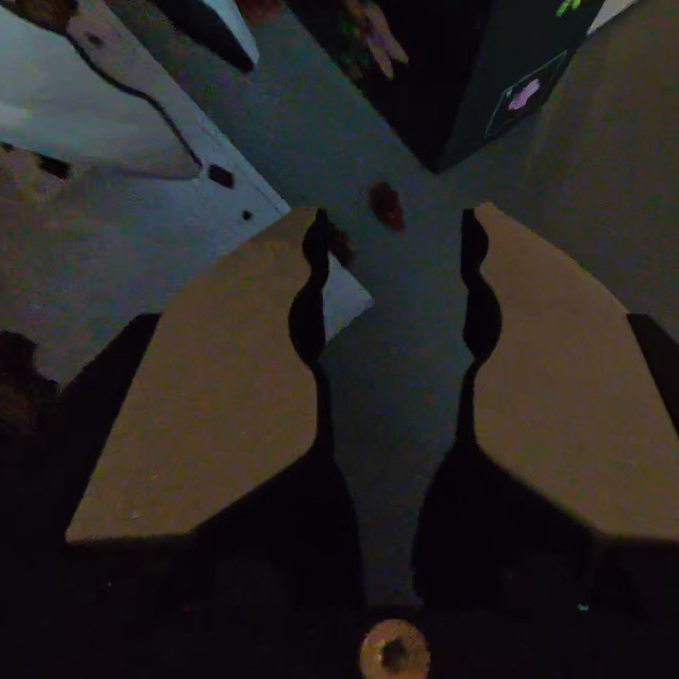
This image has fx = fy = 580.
Need the closer of pixel column 491, row 17 and pixel column 213, row 127 to the camera. -> pixel column 491, row 17
nearer the camera? pixel column 75, row 284 or pixel column 142, row 163 -> pixel column 142, row 163
What's the distance to pixel column 658, row 239 from the camera position (centimetres)? Just the number. -> 21.1
Find the distance between pixel column 213, row 127 and pixel column 36, row 339. (Unit: centimetres) Just the number. -> 9.5
From pixel column 75, row 284, how far is pixel column 491, row 17 (centimetres)? Just the number. -> 15.8
what depth is pixel column 36, row 339 at
(Unit: centimetres) Just the number. -> 20.3
Compute the depth of pixel column 305, row 171 in camera coordinates. (Unit: centimetres) Just the number. -> 21.5
